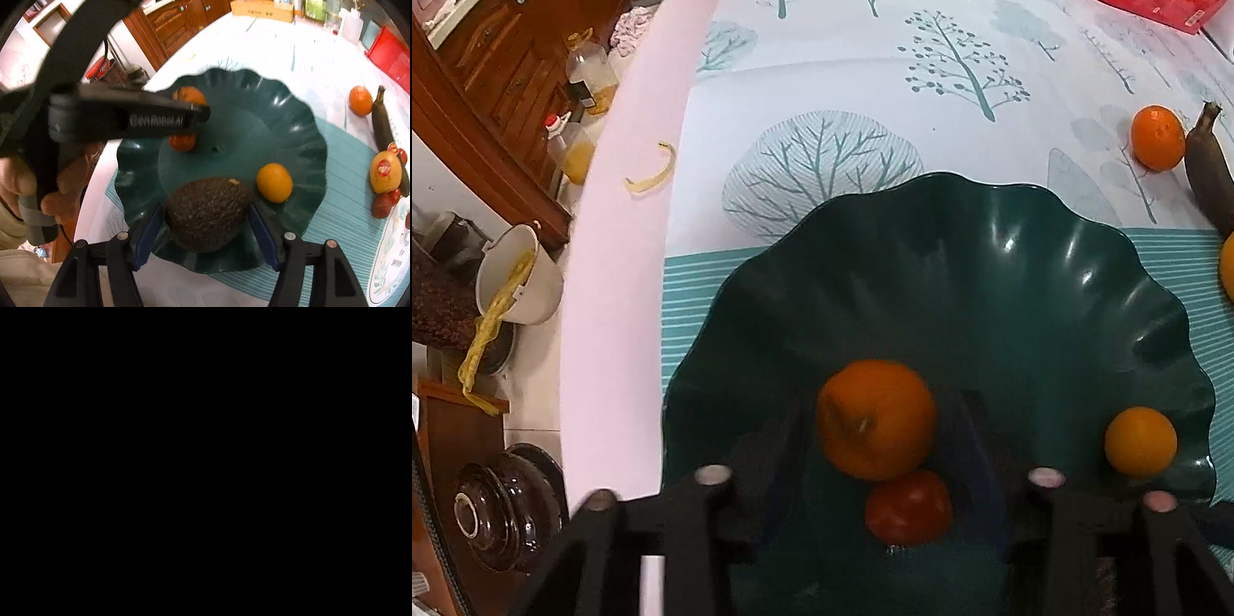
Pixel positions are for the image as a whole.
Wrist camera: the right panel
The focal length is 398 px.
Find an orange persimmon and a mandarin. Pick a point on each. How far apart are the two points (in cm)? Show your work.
Orange persimmon: pixel (877, 418), depth ≈ 11.4 cm
Mandarin: pixel (1159, 136), depth ≈ 18.9 cm
Difference across the image ≈ 22.9 cm
Depth difference = 18.9 − 11.4 = 7.5 cm
Straight-line distance = √(difference across the image² + depth difference²) = √(22.9² + 7.5²) = 24.1 cm
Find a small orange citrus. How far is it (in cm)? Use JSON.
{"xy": [1140, 439], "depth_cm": 12.7}
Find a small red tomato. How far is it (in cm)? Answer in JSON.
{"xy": [909, 506], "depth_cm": 11.3}
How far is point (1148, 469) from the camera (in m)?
0.12
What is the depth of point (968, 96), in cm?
21.6
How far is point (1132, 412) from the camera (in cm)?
13.5
